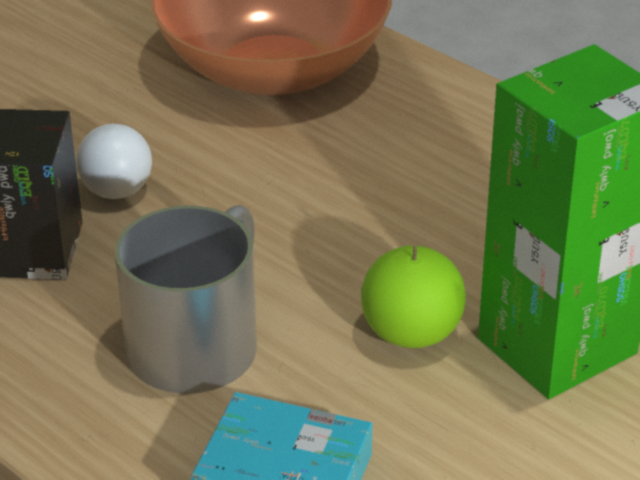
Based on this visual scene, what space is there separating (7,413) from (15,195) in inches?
5.71

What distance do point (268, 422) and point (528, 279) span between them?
175 millimetres

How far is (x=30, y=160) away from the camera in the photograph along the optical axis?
1.048 m

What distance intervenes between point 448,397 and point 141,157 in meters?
0.287

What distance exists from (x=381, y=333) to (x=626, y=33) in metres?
2.116

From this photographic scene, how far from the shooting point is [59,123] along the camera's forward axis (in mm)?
1080

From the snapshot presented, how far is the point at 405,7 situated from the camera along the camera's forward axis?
122.41 inches

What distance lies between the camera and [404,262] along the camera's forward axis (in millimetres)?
1020

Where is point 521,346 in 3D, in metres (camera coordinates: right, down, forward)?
(0.123, 0.065, 1.013)

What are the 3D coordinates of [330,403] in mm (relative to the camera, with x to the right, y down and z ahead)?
(6, 99, 1009)

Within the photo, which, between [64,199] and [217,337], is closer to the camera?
[217,337]

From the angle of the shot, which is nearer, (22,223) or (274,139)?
(22,223)

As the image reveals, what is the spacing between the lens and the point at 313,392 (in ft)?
3.336

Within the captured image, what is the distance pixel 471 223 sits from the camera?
3.769ft

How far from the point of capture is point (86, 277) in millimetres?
1105

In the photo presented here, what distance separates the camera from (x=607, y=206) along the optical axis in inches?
36.97

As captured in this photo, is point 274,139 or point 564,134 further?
point 274,139
